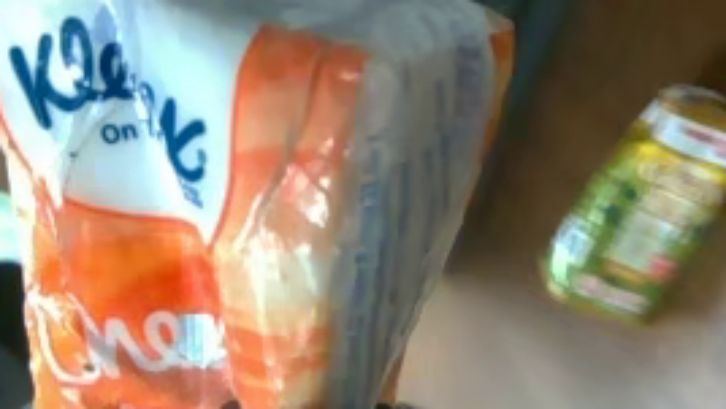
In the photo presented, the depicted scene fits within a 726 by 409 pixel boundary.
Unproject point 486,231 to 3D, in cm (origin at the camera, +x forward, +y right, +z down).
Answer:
(75.3, 10.2, 2.1)

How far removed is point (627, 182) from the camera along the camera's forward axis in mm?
485

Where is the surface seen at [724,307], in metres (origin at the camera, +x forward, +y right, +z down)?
(0.470, 0.185, 0.052)

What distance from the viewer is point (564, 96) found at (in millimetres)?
671

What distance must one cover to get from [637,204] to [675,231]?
27 mm

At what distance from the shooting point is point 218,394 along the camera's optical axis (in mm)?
109

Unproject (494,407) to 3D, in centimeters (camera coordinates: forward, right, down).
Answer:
(67.6, 9.6, 14.9)

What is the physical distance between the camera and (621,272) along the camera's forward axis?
1.667 feet

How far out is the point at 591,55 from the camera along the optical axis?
0.649m

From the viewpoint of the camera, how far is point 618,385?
54.0 cm

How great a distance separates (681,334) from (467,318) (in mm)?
272

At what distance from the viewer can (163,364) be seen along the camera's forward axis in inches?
4.34

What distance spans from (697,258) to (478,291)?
26.3cm

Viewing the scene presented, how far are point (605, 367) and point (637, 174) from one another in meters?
0.135

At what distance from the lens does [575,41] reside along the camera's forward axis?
67.6cm

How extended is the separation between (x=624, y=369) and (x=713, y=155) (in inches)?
5.59

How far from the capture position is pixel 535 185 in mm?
688
